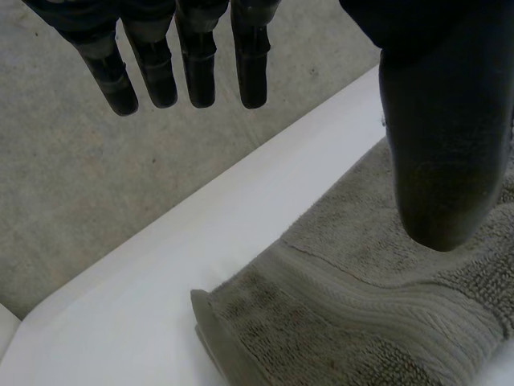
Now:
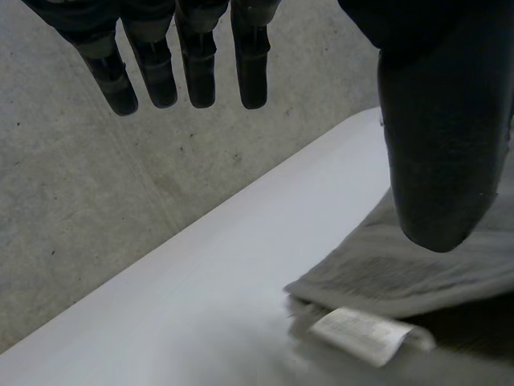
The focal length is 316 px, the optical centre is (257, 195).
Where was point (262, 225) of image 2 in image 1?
[352, 128]
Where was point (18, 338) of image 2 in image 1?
[133, 232]
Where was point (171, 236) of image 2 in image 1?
[253, 149]
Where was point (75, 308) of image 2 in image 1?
[176, 209]
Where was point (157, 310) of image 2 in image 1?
[261, 200]
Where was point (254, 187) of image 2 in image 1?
[332, 102]
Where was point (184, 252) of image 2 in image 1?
[272, 159]
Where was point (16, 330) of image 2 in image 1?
[131, 225]
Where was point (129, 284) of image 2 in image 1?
[223, 187]
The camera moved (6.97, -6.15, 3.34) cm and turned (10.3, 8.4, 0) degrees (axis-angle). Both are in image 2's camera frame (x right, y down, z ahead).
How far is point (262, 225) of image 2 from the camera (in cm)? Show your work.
Match in image 1: (352, 128)
Lens distortion: small
Without the rotation = (352, 128) rotated by (-10.3, -8.4, 0) degrees = (302, 187)
Disparity in x = 302 − 262 = 40 px
Pixels from centre = 302 − 257 = 45 px
Depth = (focal length × move right − pixels from centre × move ahead) ÷ disparity = (316 × 6.97 − 45 × 3.34) ÷ 40 = (2202.52 − 150.3) ÷ 40 = 2052.22 ÷ 40 = 51.3 cm
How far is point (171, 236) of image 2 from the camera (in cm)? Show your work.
Match in image 1: (253, 149)
Lens distortion: small
Without the rotation = (253, 149) rotated by (-10.3, -8.4, 0) degrees = (206, 206)
Disparity in x = 206 − 171 = 35 px
Pixels from centre = 206 − 257 = -51 px
Depth = (focal length × move right − pixels from centre × move ahead) ÷ disparity = (316 × 6.97 − (-51) × 3.34) ÷ 35 = (2202.52 − (-170.34)) ÷ 35 = 2372.86 ÷ 35 = 67.8 cm
